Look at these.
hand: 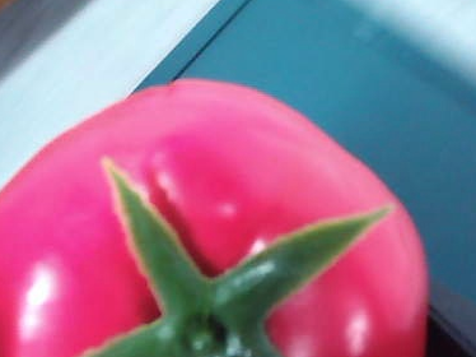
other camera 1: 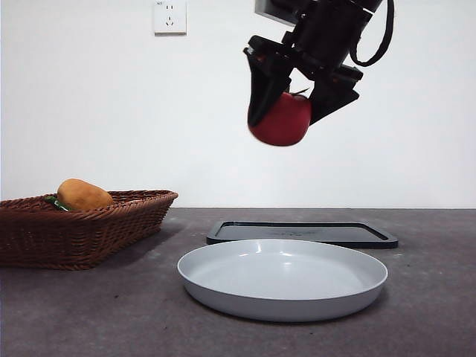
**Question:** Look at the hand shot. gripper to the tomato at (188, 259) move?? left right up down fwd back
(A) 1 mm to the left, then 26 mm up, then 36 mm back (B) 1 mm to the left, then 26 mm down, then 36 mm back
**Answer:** A

